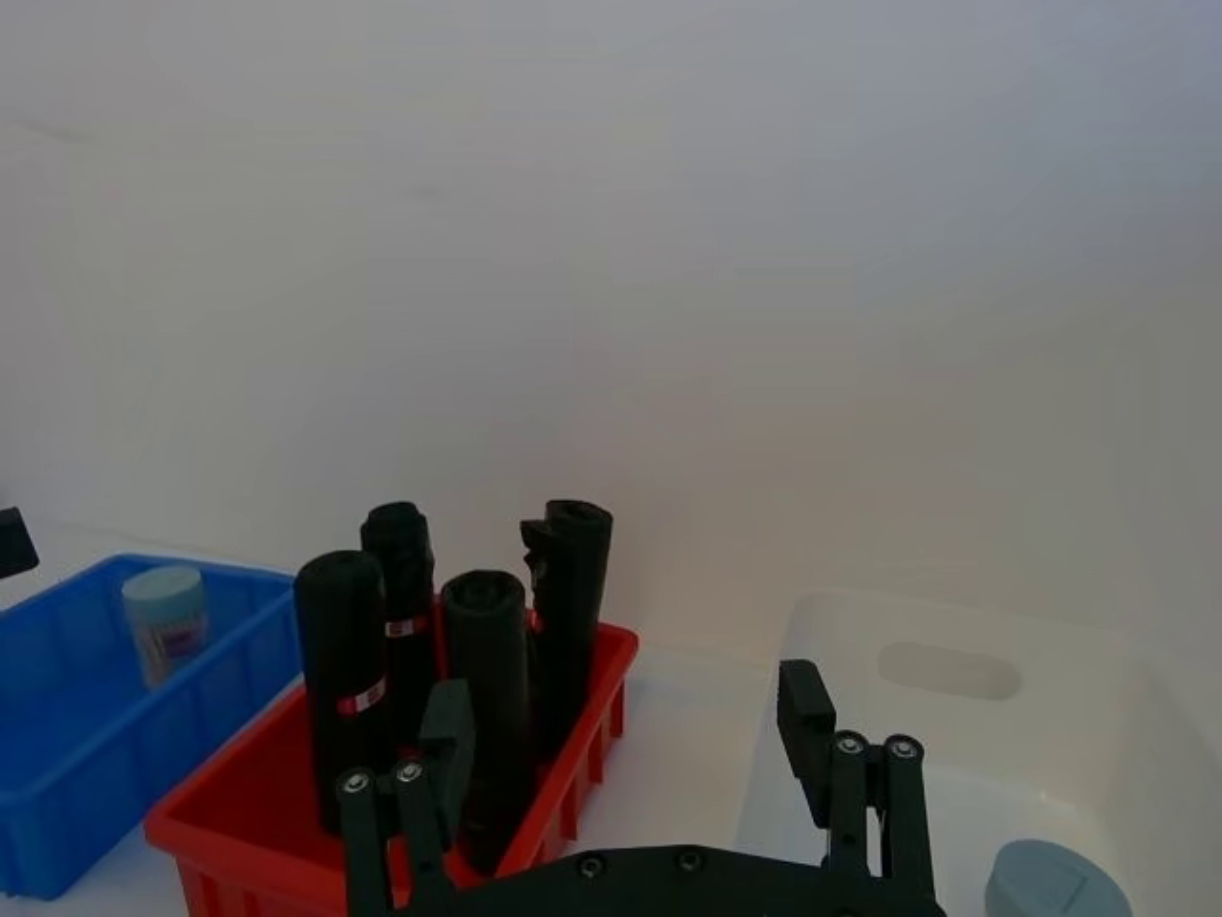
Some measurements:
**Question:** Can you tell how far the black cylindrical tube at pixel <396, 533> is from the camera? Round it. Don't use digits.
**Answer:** forty-five centimetres

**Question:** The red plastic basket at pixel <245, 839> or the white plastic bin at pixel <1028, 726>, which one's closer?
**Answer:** the red plastic basket

